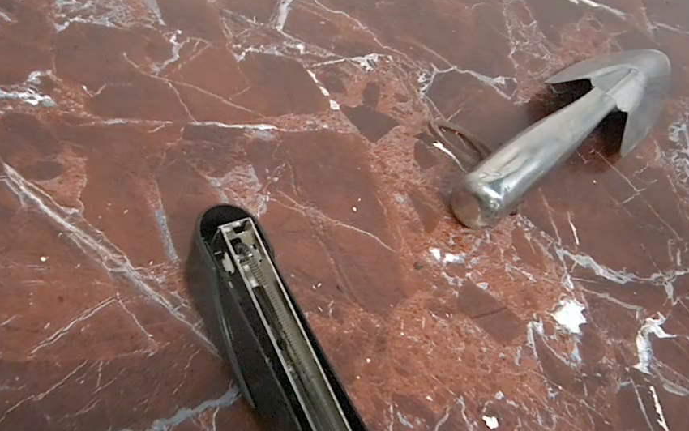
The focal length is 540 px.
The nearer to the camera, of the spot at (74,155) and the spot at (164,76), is the spot at (74,155).
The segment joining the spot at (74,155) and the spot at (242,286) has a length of 9.3 cm.
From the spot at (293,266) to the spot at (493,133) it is 16.3 cm.
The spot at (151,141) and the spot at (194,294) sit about 7.2 cm from each other.
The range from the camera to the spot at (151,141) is 23.1 cm.
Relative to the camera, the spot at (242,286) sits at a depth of 18.2 cm.
